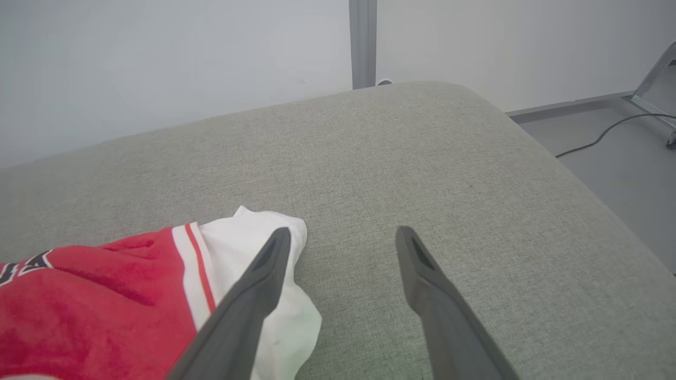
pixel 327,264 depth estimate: 19 cm
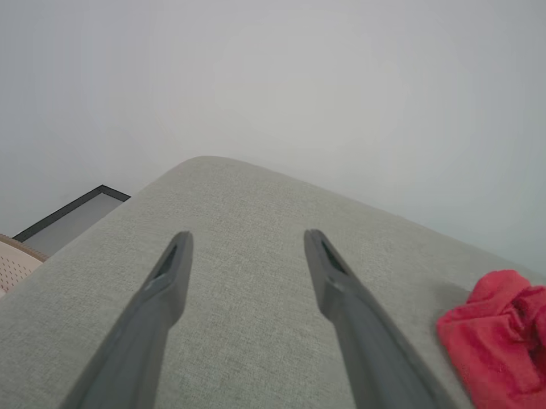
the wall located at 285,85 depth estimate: 57 cm
